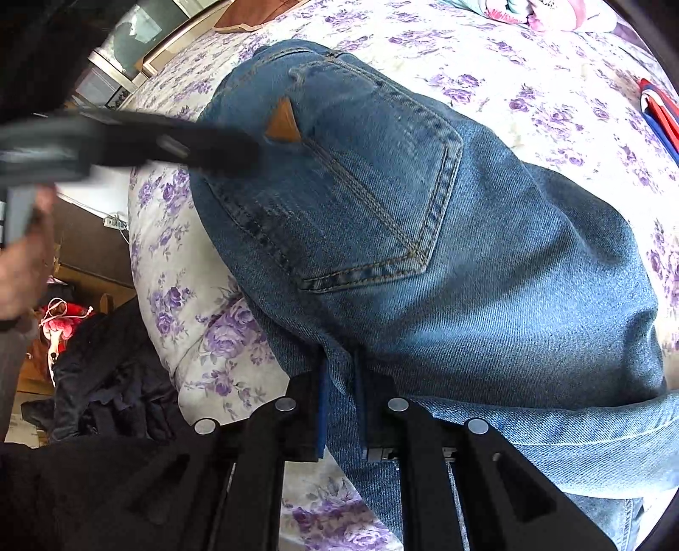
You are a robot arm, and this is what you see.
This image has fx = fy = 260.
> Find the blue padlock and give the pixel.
not in view
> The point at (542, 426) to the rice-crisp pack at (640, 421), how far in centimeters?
not visible
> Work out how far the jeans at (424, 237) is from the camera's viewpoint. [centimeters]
9.5
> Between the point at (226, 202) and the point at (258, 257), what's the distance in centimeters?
3.7
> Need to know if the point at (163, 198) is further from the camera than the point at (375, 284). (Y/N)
Y
